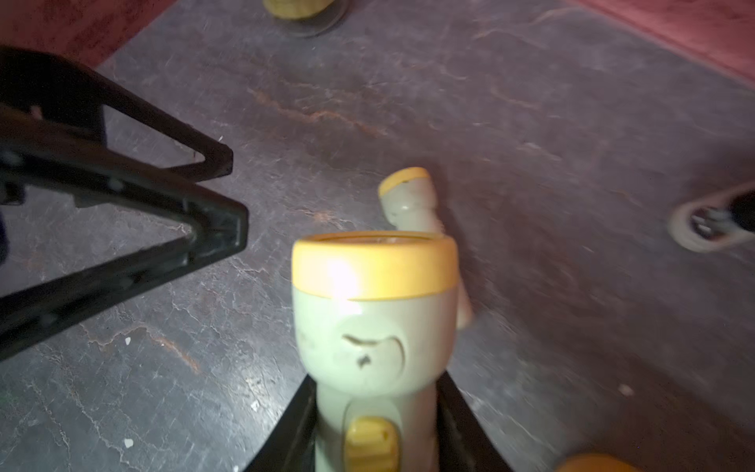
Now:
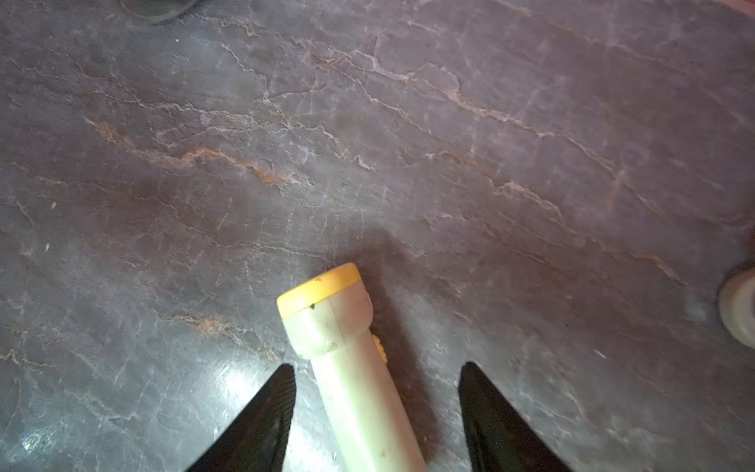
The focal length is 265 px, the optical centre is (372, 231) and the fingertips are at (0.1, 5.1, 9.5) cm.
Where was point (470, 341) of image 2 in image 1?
[499, 235]
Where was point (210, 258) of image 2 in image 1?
[325, 175]
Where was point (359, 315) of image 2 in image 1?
[431, 194]
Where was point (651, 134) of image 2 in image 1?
[623, 120]
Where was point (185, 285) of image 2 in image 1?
[306, 191]
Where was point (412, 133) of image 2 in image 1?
[465, 111]
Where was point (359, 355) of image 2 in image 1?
[429, 218]
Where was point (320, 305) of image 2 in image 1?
[409, 181]
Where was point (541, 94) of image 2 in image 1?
[551, 94]
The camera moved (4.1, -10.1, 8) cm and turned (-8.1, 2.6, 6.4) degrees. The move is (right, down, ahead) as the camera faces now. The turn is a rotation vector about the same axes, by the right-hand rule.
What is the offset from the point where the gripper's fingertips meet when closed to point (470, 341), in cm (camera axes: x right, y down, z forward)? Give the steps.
Same point in image 1: (499, 235)
Lens distortion: small
Corrected for the turn = (499, 235) rotated by (8.1, -2.6, -6.4) degrees = (483, 184)
Shift in y = 184 - 341 = -157 px
Pixels from centre = 184 - 231 = -47 px
Depth = (focal length × move down - pixels from centre × move ahead) / shift = (265 × (-10.1) - (-47) × 8) / (-157) = (-2676.5 - (-376)) / (-157) = -2300.5 / (-157) = 14.7 cm
Right of the camera ≈ 5.4 cm
Down from the camera ≈ 5.6 cm
Offset = (right, down, depth) - fingertips = (5.4, 5.6, 14.7) - (0.1, 5.1, 9.5) = (5.3, 0.5, 5.2) cm
If I closed now, would that point be between the fingertips? no
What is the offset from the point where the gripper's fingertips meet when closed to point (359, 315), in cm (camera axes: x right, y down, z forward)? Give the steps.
Same point in image 1: (431, 194)
Lens distortion: small
Corrected for the turn = (431, 194) rotated by (8.1, -2.6, -6.4) degrees = (413, 149)
Shift in y = 149 - 315 = -166 px
Pixels from centre = 149 - 231 = -82 px
Depth = (focal length × move down - pixels from centre × move ahead) / shift = (265 × (-10.1) - (-82) × 8) / (-166) = (-2676.5 - (-656)) / (-166) = -2020.5 / (-166) = 12.2 cm
Right of the camera ≈ -0.6 cm
Down from the camera ≈ 3.6 cm
Offset = (right, down, depth) - fingertips = (-0.6, 3.6, 12.2) - (0.1, 5.1, 9.5) = (-0.7, -1.5, 2.7) cm
If I closed now, would that point be between the fingertips? no
